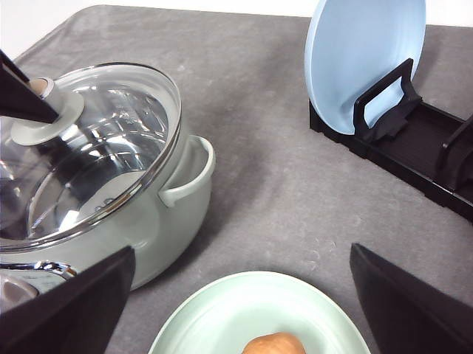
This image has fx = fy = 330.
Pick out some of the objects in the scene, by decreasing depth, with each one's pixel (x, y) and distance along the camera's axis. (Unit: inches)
black dish rack: [429, 148], 16.3 in
light blue plate: [351, 45], 15.8 in
light green plate: [229, 312], 13.1 in

